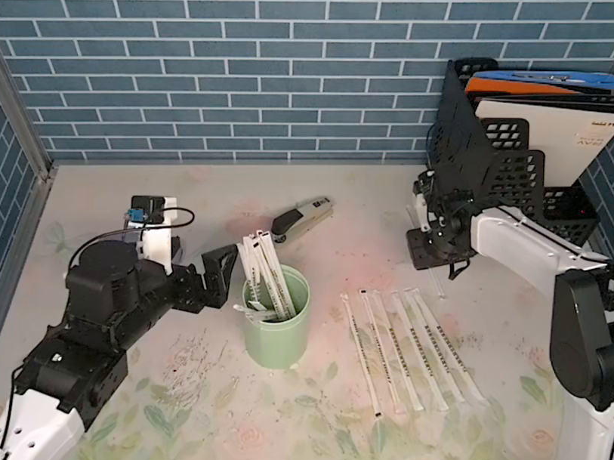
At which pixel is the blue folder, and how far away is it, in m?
(579, 82), 0.969 m
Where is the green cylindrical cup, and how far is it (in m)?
(280, 343), 0.874 m
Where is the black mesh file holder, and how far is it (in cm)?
(467, 149), 97.1 cm
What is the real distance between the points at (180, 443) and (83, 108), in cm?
69.9
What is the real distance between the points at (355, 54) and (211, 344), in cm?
60.0
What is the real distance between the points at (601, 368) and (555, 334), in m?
0.050
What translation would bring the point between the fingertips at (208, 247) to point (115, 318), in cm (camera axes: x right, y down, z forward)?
-6.6, 5.9, -19.2
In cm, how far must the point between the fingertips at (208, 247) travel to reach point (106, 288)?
22.5
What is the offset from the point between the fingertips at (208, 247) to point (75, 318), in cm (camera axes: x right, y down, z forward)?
-10.5, 5.9, -19.3
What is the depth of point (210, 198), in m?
1.183
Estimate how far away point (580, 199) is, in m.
1.088
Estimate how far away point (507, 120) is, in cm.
94.4
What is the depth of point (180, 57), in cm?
106.7
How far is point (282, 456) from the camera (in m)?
0.842
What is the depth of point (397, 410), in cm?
88.8
